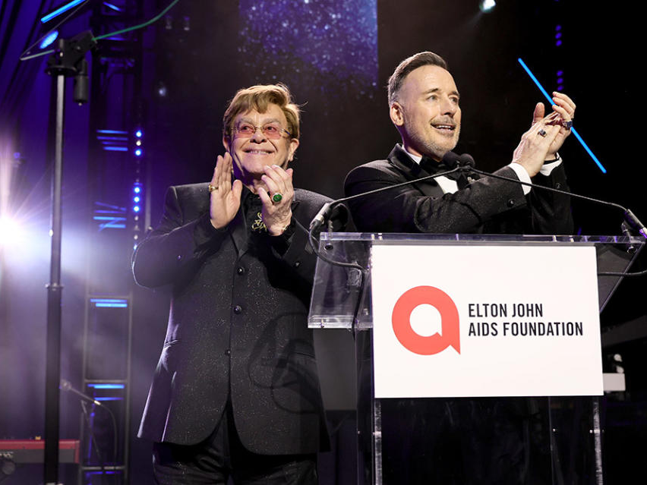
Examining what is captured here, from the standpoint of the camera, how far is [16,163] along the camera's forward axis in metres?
5.85

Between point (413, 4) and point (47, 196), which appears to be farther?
point (47, 196)

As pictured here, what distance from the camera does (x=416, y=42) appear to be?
188 inches

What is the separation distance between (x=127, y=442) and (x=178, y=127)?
202 centimetres

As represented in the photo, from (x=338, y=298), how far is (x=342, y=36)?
3.63 metres

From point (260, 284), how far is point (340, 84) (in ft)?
10.5

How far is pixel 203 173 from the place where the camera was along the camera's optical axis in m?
4.76

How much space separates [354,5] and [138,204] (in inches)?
76.0

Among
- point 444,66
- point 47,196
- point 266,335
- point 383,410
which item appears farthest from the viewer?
point 47,196

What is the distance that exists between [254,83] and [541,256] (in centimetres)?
357

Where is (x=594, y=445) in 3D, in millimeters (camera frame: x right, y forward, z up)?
(522, 1426, -392)

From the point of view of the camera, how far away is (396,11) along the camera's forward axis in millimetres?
4791

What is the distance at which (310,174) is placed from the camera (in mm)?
4904

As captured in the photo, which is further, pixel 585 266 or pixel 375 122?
pixel 375 122

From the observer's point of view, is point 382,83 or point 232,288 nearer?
point 232,288

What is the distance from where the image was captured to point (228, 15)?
15.9ft

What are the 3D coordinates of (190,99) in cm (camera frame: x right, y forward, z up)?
(-86, 480, 92)

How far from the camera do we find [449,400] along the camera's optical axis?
141 cm

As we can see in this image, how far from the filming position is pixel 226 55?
4821 mm

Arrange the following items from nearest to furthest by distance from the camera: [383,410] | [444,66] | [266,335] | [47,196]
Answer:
[383,410] < [266,335] < [444,66] < [47,196]

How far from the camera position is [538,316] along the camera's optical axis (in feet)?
4.73

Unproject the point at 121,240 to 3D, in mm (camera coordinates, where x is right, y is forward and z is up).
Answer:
(-1421, 5257, 16)

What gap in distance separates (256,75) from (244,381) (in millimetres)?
3312
